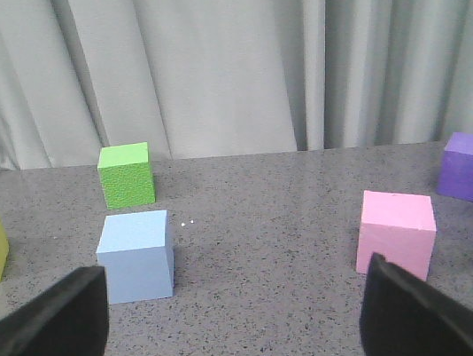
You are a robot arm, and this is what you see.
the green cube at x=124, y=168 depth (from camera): 0.532 metres
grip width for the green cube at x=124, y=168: 0.062 metres
